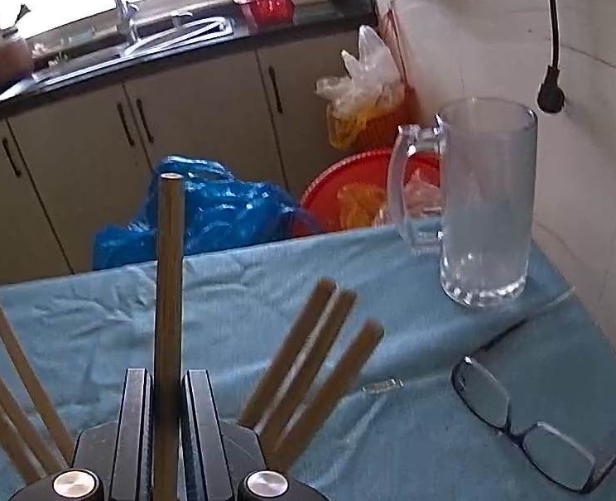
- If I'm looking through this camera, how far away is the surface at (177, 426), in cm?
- 11.4cm
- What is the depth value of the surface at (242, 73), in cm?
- 128.1cm
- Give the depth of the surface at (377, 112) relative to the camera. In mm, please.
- 1119mm
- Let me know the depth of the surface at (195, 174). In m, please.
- 0.867m
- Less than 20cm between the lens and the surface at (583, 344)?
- No
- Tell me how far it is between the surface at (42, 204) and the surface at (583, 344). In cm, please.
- 145.6cm
